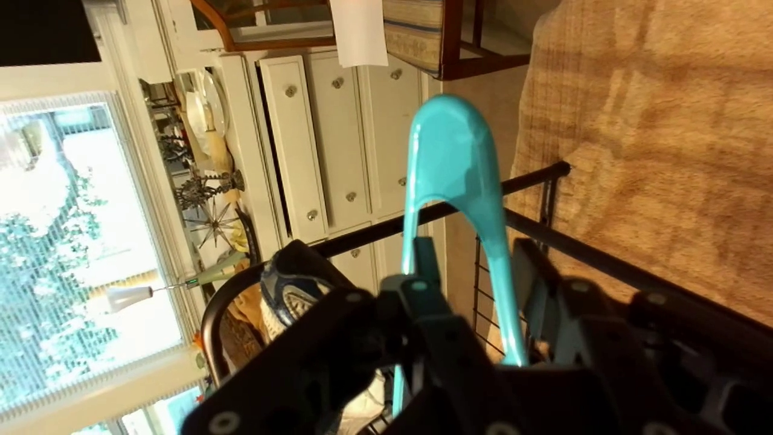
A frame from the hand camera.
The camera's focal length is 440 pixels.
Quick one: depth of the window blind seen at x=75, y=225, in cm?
187.6 centimeters
